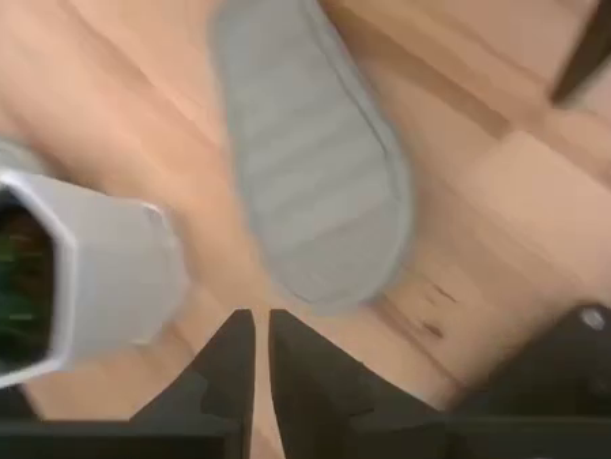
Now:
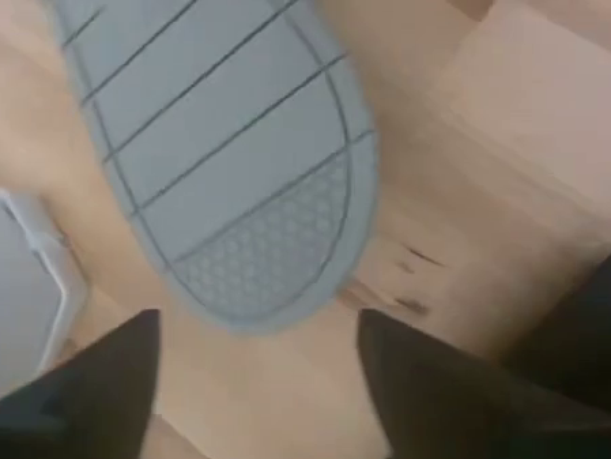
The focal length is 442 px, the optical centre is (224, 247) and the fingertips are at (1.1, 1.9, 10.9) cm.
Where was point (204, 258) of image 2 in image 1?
[293, 257]
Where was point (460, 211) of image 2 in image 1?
[474, 266]
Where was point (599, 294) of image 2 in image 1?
[564, 334]
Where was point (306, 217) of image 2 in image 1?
[361, 242]
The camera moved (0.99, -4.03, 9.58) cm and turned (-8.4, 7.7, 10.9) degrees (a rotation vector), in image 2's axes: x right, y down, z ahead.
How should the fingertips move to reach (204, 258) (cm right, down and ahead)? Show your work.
Match in image 1: (293, 257)
Lens distortion: small
Corrected for the turn = (293, 257) rotated by (8.4, -7.7, -10.9) degrees = (228, 185)
Disparity in y = 185 - 258 = -73 px
Pixels from centre = 185 - 247 = -62 px
Depth = (focal length * move down - pixels from centre * move ahead) / disparity = (442 * (-4.03) - (-62) * 9.58) / (-73) = (-1781.26 - (-593.96)) / (-73) = -1187.3 / (-73) = 16.3 cm
Right of the camera = (x - centre x) * depth / focal length = (204 - 224) * 16.3 / 442 = -0.7 cm
Down from the camera = (y - centre y) * depth / focal length = (258 - 247) * 16.3 / 442 = 0.4 cm
From the fingertips = (right, down, depth) - fingertips = (-0.7, 0.4, 16.3) - (1.1, 1.9, 10.9) = (-1.8, -1.5, 5.4) cm
Would the fingertips close on that exact spot? no
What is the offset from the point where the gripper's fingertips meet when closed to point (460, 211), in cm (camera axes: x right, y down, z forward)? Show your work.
Match in image 1: (474, 266)
Lens distortion: small
Corrected for the turn = (474, 266) rotated by (8.4, -7.7, -10.9) degrees = (396, 162)
Disparity in x = 396 - 460 = -64 px
Pixels from centre = 396 - 224 = 172 px
Depth = (focal length * move right - pixels from centre * move ahead) / disparity = (442 * 0.99 - 172 * 9.58) / (-64) = (437.58 - 1647.76) / (-64) = -1210.18 / (-64) = 18.9 cm
Right of the camera = (x - centre x) * depth / focal length = (460 - 224) * 18.9 / 442 = 10.1 cm
Down from the camera = (y - centre y) * depth / focal length = (211 - 247) * 18.9 / 442 = -1.5 cm
From the fingertips = (right, down, depth) - fingertips = (10.1, -1.5, 18.9) - (1.1, 1.9, 10.9) = (9.0, -3.4, 8.0) cm
Would the fingertips close on that exact spot? no
